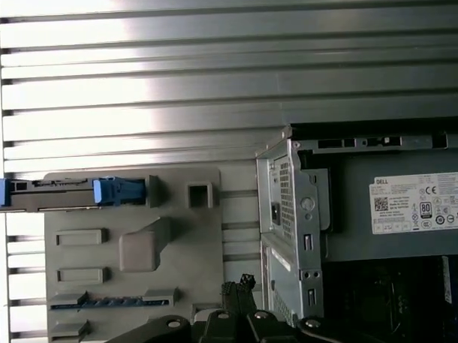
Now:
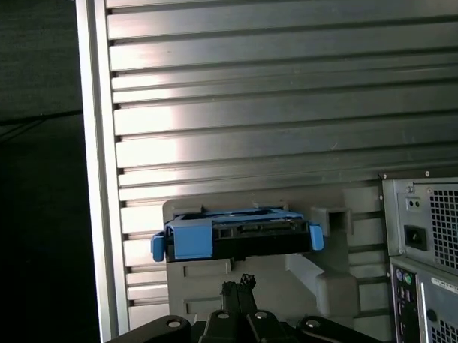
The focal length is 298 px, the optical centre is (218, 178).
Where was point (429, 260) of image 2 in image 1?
[281, 234]
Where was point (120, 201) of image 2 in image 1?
[5, 173]
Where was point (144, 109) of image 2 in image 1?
[32, 85]
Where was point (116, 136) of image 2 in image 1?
[3, 110]
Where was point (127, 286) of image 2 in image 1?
[8, 254]
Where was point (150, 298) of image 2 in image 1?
[29, 266]
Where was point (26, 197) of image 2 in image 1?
out of view
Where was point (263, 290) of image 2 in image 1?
hidden
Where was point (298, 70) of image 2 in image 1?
[182, 51]
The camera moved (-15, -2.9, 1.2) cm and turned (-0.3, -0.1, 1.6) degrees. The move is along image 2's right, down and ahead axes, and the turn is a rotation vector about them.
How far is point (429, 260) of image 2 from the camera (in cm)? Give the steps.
Same point in image 1: (281, 234)
Lens distortion: small
Corrected for the turn = (281, 234) rotated by (0.3, 0.1, -1.6) degrees = (283, 231)
Disparity in x = 283 - 429 = -146 px
Pixels from centre = 283 - 218 = 65 px
Depth = (focal length · move right - pixels from centre · move ahead) / disparity = (298 · (-15) - 65 · 1.2) / (-146) = (-4470 - 78) / (-146) = -4548 / (-146) = 31.2 cm
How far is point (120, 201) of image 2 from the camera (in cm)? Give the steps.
Same point in image 1: (5, 173)
Lens distortion: small
Corrected for the turn = (5, 173) rotated by (0.3, 0.1, -1.6) degrees = (6, 177)
Disparity in x = 6 - 120 = -114 px
Pixels from centre = 6 - 218 = -212 px
Depth = (focal length · move right - pixels from centre · move ahead) / disparity = (298 · (-15) - (-212) · 1.2) / (-114) = (-4470 - (-254.4)) / (-114) = -4215.6 / (-114) = 37.0 cm
